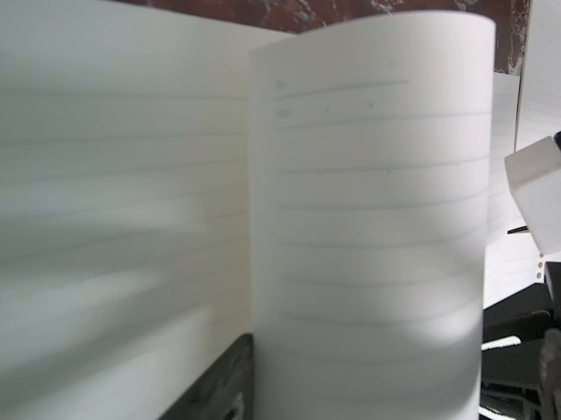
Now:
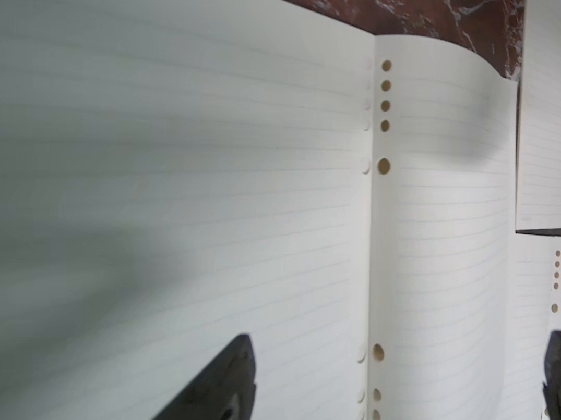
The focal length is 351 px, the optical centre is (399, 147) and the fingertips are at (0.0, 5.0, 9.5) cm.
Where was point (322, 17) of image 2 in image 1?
[305, 35]
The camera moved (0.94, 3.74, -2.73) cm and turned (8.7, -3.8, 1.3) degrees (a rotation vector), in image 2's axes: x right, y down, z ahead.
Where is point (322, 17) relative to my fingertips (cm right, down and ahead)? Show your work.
Same point in image 1: (305, 35)
Lens distortion: small
With the camera's turn undone = (305, 35) rotated by (-8.7, 3.8, -1.3) degrees = (331, 94)
Parallax in y = 94 - 17 = 77 px
Pixels from centre = 94 - 147 = -53 px
Depth = (focal length · move down - pixels from centre · move ahead) / parallax = (351 · 3.74 - (-53) · (-2.73)) / 77 = (1312.74 - 144.69) / 77 = 1168.05 / 77 = 15.2 cm
Right of the camera ≈ -3.3 cm
Down from the camera ≈ -5.3 cm
From the fingertips = (right, down, depth) - fingertips = (-3.3, -5.3, 15.2) - (0.0, 5.0, 9.5) = (-3.3, -10.3, 5.7) cm
Between the fingers? no
